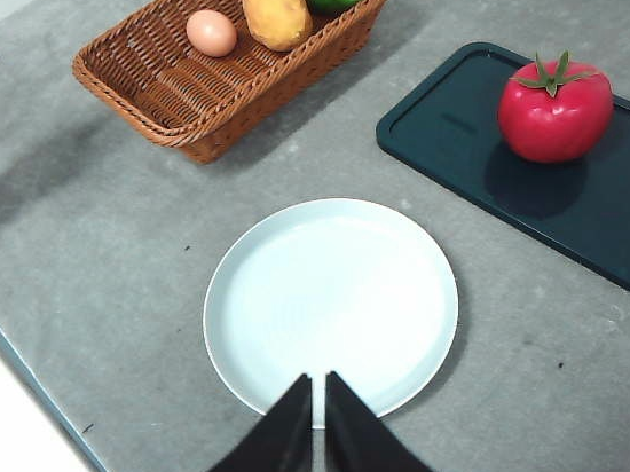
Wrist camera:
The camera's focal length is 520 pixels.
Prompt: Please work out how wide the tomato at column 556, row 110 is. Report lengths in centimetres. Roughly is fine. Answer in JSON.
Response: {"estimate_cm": 8}

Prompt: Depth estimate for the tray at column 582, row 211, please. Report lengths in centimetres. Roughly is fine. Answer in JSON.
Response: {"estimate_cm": 40}

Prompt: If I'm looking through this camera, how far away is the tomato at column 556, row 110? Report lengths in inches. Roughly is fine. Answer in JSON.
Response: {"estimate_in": 15}

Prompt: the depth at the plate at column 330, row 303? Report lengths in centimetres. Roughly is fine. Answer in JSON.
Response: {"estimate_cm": 39}

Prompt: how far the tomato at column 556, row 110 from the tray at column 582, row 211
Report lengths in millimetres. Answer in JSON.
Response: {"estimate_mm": 80}

